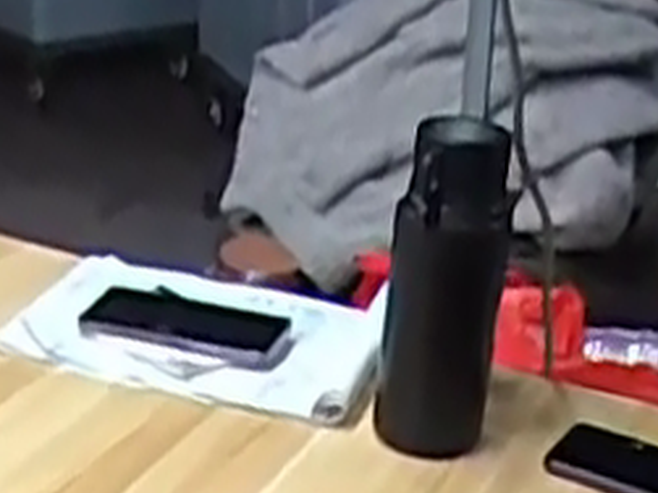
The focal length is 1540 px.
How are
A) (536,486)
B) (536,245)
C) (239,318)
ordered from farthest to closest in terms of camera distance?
(536,245)
(239,318)
(536,486)

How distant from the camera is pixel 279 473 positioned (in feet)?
3.643

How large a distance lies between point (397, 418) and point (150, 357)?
20.1 cm

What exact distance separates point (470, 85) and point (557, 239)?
8.09 inches

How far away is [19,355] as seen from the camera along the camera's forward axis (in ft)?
3.942

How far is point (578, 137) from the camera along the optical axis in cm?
160.1

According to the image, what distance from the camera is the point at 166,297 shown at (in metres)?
1.294

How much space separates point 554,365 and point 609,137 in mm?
372

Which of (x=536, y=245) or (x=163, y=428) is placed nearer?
(x=163, y=428)

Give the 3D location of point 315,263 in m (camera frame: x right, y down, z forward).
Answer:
(-0.012, 0.017, 1.490)

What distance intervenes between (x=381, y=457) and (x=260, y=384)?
11.3 cm

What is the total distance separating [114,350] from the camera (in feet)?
3.977

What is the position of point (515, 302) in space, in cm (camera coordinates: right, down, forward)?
(16.9, 5.1, 139.7)

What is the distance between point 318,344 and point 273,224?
343 mm

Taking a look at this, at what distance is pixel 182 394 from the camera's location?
1.163 metres

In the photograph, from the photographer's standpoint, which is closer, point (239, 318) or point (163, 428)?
point (163, 428)

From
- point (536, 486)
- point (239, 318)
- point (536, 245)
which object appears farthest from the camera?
point (536, 245)

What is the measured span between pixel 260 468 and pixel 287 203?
502 mm

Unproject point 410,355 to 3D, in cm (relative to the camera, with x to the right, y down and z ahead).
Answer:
(5.9, 7.9, 111.4)

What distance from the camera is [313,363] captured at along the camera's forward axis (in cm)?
121.3

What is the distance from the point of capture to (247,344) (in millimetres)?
1237

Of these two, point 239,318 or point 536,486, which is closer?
point 536,486

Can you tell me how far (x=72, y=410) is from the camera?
3.745ft
